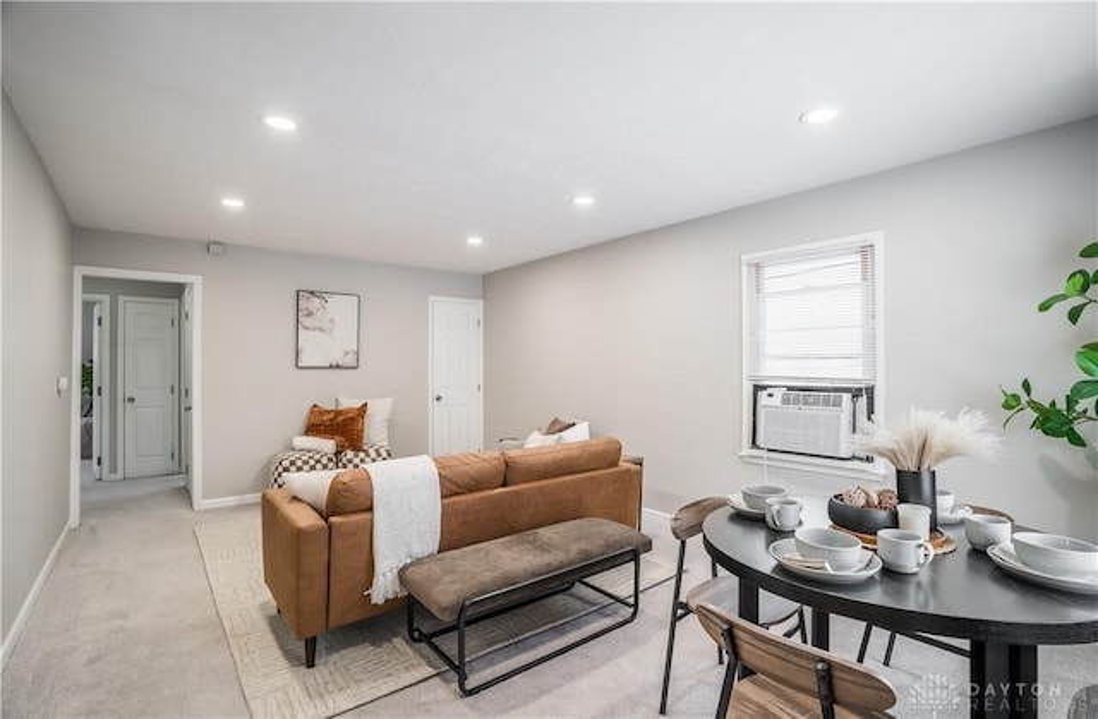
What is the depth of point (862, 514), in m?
1.65
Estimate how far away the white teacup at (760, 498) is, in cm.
189.4
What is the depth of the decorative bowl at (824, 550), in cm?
139.4
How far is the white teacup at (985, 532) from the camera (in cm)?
151.2
